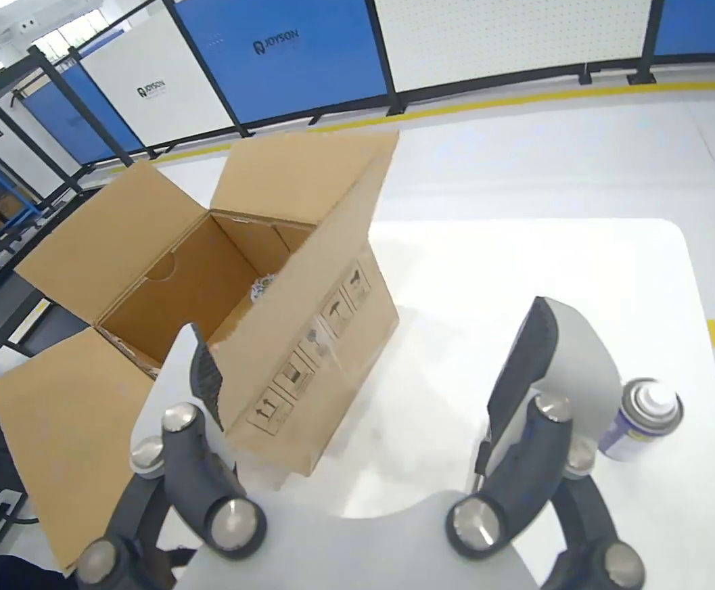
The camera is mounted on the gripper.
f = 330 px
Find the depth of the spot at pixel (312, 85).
Looks like 241.6 cm.
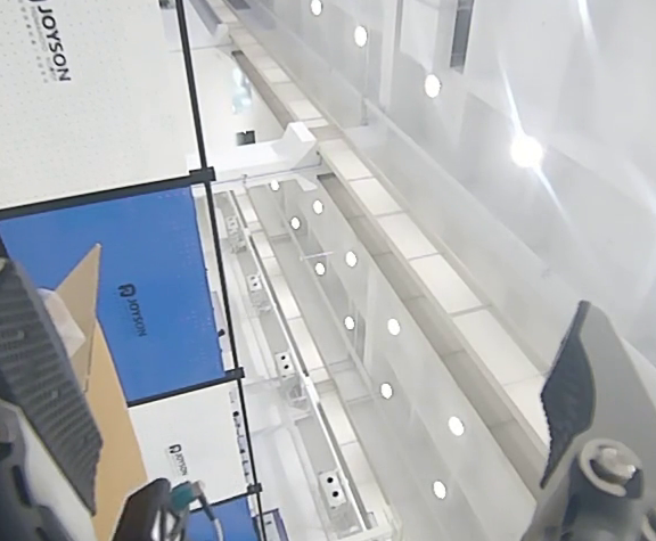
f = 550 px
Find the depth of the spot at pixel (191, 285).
Looks like 301.9 cm.
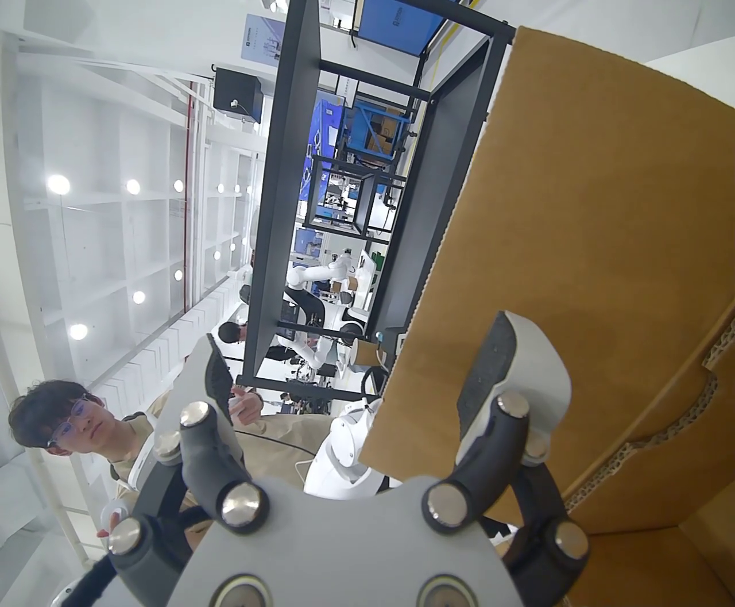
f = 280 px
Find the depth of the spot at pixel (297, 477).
Looks like 76.0 cm.
